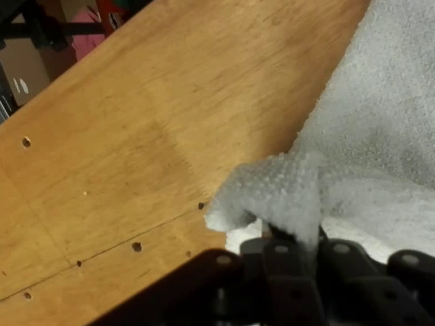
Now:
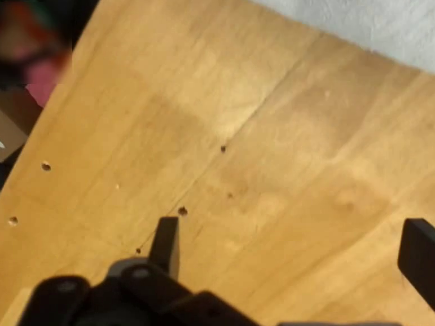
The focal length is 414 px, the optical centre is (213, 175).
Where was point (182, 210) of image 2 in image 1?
[137, 245]
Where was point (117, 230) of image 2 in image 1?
[67, 234]
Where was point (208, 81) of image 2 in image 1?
[214, 134]
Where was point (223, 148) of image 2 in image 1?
[201, 205]
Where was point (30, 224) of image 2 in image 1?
out of view
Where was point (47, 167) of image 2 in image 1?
[26, 143]
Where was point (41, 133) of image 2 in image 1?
[35, 109]
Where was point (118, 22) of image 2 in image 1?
[151, 39]
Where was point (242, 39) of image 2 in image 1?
[265, 110]
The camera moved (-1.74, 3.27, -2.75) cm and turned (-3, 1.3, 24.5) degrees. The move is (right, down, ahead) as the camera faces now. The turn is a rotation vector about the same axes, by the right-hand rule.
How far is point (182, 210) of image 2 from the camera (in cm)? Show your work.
Match in image 1: (137, 245)
Lens distortion: small
With the camera's turn undone = (137, 245) rotated by (3, -1.3, -24.5) degrees = (159, 251)
Shift in y = 251 - 210 = 41 px
Pixels from centre = 251 - 175 = 76 px
Depth = (focal length * move down - pixels from centre * move ahead) / shift = (414 * 3.27 - 76 * (-2.75)) / 41 = (1353.78 - (-209)) / 41 = 1562.78 / 41 = 38.1 cm
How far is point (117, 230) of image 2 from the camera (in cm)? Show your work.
Match in image 1: (67, 234)
Lens distortion: small
With the camera's turn undone = (67, 234) rotated by (3, -1.3, -24.5) degrees = (91, 270)
Shift in y = 270 - 230 = 40 px
Pixels from centre = 270 - 175 = 95 px
Depth = (focal length * move down - pixels from centre * move ahead) / shift = (414 * 3.27 - 95 * (-2.75)) / 40 = (1353.78 - (-261.25)) / 40 = 1615.03 / 40 = 40.4 cm
